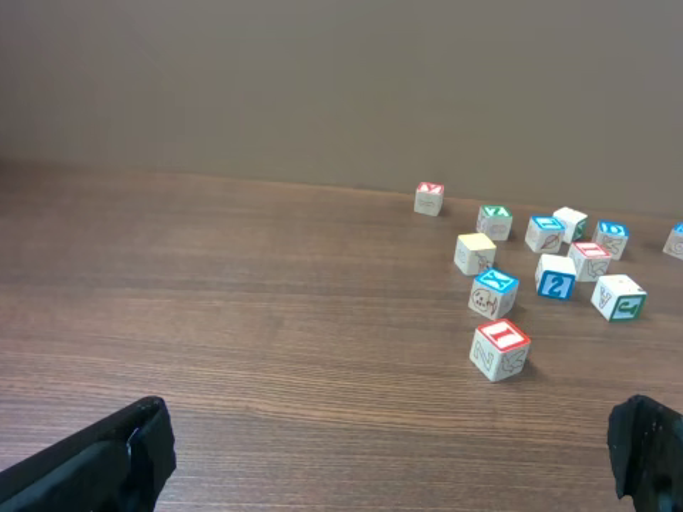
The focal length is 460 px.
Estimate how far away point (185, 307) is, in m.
0.376
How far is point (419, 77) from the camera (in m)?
0.550
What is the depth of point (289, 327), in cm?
36.8
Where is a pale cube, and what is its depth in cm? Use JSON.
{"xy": [501, 343], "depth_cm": 33.0}
